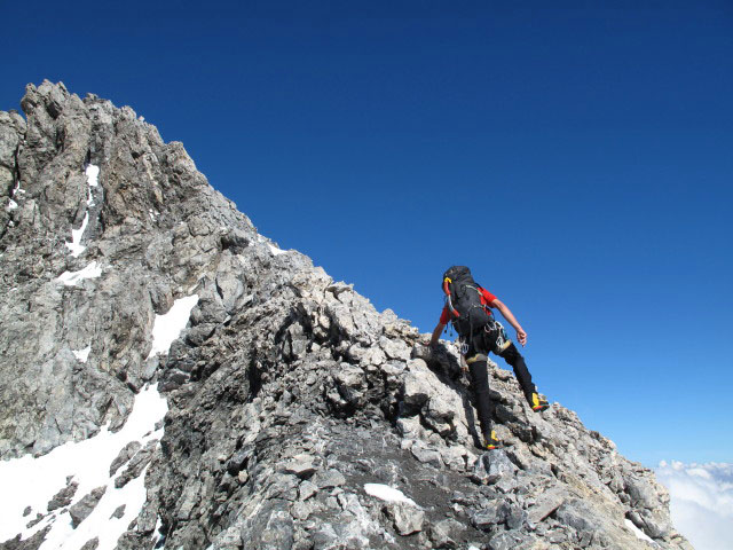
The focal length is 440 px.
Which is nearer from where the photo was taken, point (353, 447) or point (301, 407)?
point (353, 447)

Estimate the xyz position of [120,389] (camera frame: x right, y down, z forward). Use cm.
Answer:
(-1478, 686, 2645)

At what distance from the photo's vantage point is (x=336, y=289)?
1552 centimetres

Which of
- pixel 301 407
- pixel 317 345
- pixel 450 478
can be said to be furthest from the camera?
pixel 317 345

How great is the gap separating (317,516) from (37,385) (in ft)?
84.7

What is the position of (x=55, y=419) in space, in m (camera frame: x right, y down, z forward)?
(-17.54, 8.17, 24.80)

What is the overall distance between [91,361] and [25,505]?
27.6 ft

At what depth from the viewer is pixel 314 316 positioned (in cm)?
1434

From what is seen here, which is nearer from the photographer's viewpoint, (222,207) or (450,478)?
(450,478)

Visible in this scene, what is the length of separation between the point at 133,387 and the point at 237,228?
14207 millimetres

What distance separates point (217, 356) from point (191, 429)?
4.58 meters

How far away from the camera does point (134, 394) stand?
26.8m

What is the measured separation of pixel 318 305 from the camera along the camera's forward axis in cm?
1454

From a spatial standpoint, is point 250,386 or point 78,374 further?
point 78,374

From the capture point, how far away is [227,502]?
32.6 feet

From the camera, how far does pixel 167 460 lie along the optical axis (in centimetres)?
1864

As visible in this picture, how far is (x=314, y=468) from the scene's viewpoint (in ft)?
27.0

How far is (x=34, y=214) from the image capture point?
3503 cm

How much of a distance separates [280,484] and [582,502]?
209 inches

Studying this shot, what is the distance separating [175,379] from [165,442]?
7205mm

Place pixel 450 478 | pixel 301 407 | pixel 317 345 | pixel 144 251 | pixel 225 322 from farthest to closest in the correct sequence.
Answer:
pixel 144 251, pixel 225 322, pixel 317 345, pixel 301 407, pixel 450 478

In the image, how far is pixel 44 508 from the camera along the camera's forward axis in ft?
69.0

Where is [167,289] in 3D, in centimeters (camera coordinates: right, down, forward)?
(-1396, 101, 3089)
